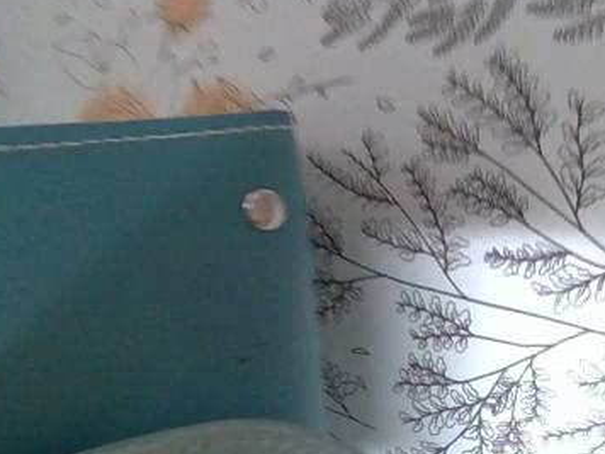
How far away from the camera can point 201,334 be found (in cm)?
10.7

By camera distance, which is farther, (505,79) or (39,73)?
(39,73)

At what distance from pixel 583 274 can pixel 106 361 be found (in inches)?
3.61

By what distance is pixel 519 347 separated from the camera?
140 mm

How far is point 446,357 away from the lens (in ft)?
0.49

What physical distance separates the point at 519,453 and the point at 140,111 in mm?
139

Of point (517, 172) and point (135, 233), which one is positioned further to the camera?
point (517, 172)

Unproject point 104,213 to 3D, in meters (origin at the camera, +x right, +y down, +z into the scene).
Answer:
(-0.029, -0.002, 0.100)

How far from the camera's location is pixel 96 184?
0.328 ft

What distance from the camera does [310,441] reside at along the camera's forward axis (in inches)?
4.06

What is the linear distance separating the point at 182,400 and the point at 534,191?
8.0 centimetres

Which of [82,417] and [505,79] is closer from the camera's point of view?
[82,417]

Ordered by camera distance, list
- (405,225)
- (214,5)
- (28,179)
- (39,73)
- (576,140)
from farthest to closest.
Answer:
(39,73)
(214,5)
(405,225)
(576,140)
(28,179)

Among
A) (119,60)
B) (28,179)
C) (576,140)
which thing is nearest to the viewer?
(28,179)

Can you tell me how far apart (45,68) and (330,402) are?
142mm

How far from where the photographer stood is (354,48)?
0.15m

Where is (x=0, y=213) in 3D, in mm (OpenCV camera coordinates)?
(-41, -2, 93)

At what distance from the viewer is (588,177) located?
0.13 metres

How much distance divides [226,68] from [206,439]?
108 millimetres

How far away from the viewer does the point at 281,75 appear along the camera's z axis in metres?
0.17

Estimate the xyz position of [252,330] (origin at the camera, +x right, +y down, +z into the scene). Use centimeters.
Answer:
(-0.8, 1.7, 11.2)

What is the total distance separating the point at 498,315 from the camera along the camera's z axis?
142 mm
